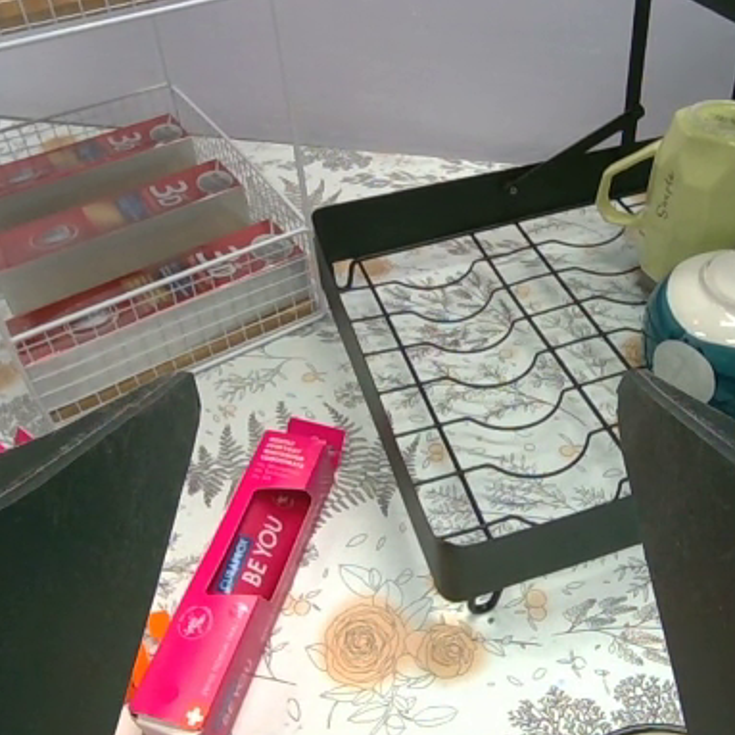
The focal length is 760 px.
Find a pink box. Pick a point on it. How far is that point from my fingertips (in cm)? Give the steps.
Where the fingertips would meet: at (404, 390), depth ≈ 14.9 cm
Pink box: at (194, 686), depth ≈ 32.1 cm
Forward = object depth - fingertip depth = 32.1 - 14.9 = 17.2 cm
Right of the fingertips ≈ -9.1 cm
Down from the fingertips ≈ 14.9 cm
Distance = sqrt(forward^2 + right^2 + down^2) = sqrt(17.2^2 + (-9.1)^2 + 14.9^2) = 24.5 cm
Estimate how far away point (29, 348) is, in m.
0.46
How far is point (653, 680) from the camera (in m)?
0.34
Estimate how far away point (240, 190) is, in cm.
60.7
